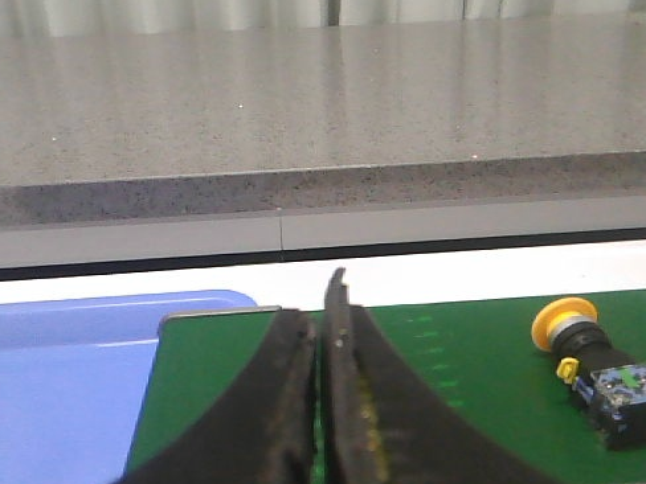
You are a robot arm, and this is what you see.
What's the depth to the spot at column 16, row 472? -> The spot at column 16, row 472 sits about 16.0 inches away.
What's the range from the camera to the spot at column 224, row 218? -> 23.4 inches.
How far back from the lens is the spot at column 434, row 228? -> That's 24.3 inches.
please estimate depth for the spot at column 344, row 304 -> The camera is 4.5 inches from the spot at column 344, row 304.
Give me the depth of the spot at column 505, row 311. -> The spot at column 505, row 311 sits about 16.6 inches away.
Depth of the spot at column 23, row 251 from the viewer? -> I'd estimate 23.4 inches.
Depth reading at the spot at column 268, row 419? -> 3.2 inches, roughly.
